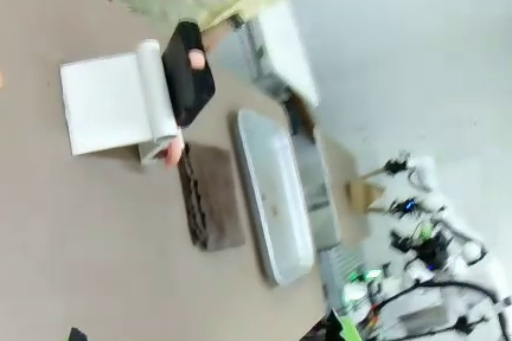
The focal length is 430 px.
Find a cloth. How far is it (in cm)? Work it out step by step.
Pixel: (206, 179)
Edges: (202, 146), (219, 249)
Size in pixels = sqrt((219 - 202)**2 + (249 - 146)**2) = 104 px
True size ~ 16.6 cm
Depth = focal length * true size / size in pixels = 430 * 16.6 / 104 = 68.6 cm
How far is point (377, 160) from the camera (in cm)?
419.0
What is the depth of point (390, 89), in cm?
401.6
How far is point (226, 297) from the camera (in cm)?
66.1
